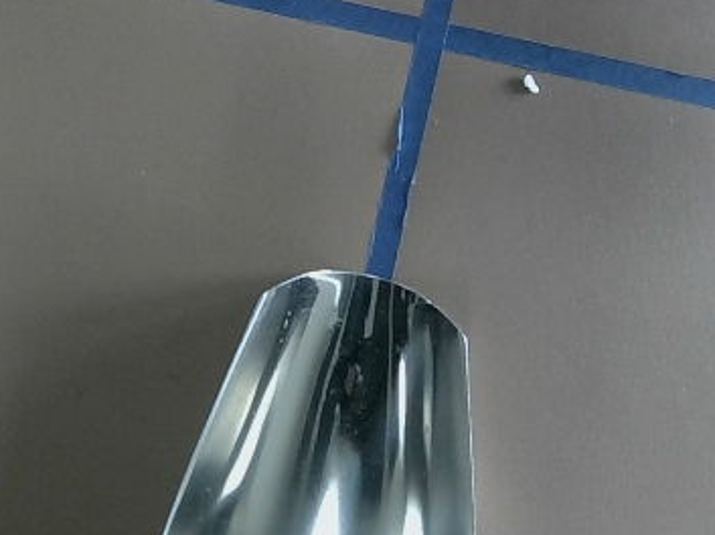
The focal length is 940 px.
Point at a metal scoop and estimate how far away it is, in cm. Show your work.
Position in the image: (321, 531)
Endpoints: (185, 477), (470, 477)
Apparent size = 470 - 185 = 285 px
Real size: about 9.3 cm
Distance = focal length * real size / apparent size = 940 * 9.3 / 285 = 30.7 cm
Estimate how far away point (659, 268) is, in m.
0.333
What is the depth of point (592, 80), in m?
0.337
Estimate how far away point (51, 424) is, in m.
0.327
